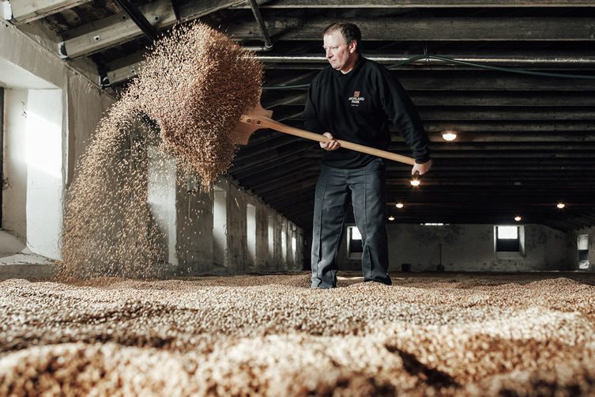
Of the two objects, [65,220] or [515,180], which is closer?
[65,220]

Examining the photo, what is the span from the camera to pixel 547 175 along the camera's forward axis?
9805mm

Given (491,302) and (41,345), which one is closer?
(41,345)

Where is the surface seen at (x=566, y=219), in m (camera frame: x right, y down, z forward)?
(8.28, 0.64, 16.47)

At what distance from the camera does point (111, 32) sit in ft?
12.3

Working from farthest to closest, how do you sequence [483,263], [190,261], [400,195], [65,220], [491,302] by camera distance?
1. [483,263]
2. [400,195]
3. [190,261]
4. [65,220]
5. [491,302]

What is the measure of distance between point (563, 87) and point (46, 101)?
4.66m

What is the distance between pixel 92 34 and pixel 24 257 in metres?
1.59

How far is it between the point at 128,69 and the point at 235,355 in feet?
13.0

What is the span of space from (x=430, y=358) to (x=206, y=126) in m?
2.07

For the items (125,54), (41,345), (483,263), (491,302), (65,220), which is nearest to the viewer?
(41,345)

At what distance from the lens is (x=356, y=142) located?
2.88m

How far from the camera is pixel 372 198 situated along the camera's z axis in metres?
2.79

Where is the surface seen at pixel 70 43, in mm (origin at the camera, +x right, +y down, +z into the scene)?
(-1594, -1092, 3770)

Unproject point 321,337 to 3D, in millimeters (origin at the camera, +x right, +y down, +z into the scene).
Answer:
(43, 249, 963)

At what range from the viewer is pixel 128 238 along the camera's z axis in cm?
463

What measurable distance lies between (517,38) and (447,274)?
16.2 ft

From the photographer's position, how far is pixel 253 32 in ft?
13.7

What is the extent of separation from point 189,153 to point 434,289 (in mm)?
1419

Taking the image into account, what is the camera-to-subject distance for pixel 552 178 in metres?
9.89

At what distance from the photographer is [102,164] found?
4.02 meters

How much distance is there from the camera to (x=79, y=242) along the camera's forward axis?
12.1ft

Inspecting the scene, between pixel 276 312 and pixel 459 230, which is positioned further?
pixel 459 230
